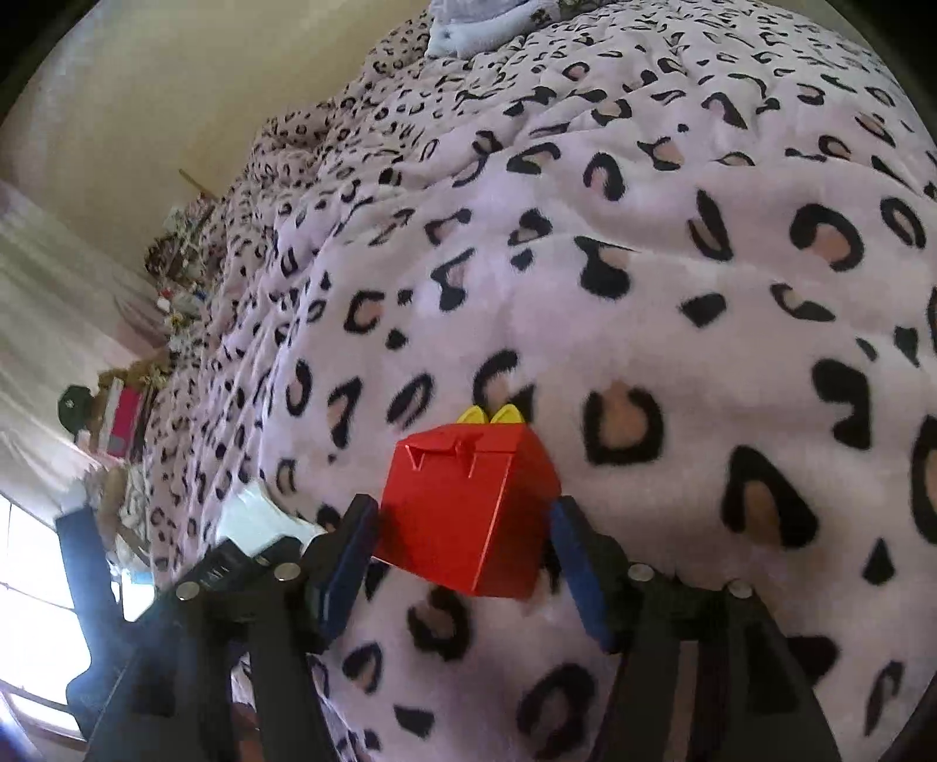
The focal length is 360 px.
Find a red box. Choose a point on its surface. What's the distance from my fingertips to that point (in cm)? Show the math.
Where the fingertips would meet: pixel (464, 504), depth ≈ 12.9 cm
Red box: pixel (469, 493), depth ≈ 10.1 cm
Forward = object depth - fingertip depth = 10.1 - 12.9 = -2.8 cm
Right of the fingertips ≈ 0.1 cm
Down from the fingertips ≈ -1.1 cm
Straight-line distance = √(forward² + right² + down²) = √((-2.8)² + 0.1² + (-1.1)²) = 3.0 cm
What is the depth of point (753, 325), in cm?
8.2
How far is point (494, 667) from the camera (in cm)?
10.2
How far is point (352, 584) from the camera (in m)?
0.085
